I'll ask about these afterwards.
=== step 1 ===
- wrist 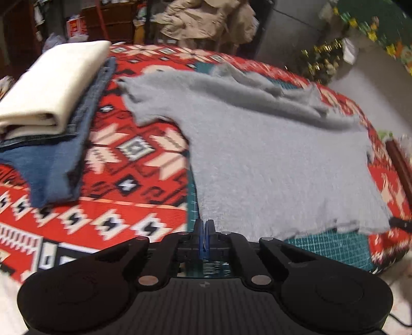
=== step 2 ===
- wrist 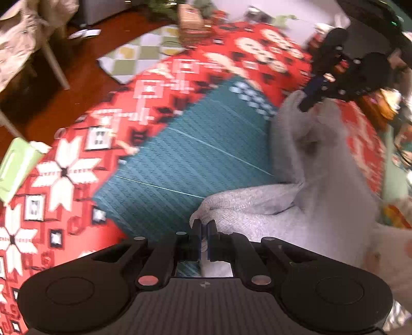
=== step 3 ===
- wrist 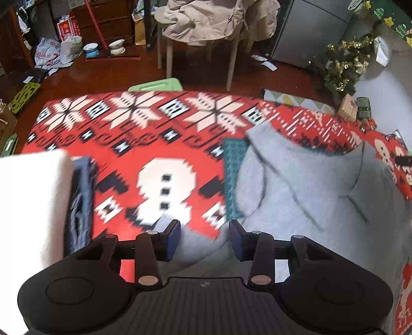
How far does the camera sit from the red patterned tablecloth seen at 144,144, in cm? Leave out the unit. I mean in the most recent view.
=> 24.1
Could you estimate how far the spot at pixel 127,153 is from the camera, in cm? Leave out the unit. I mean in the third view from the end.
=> 21.8
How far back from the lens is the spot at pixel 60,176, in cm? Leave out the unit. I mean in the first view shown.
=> 15.8
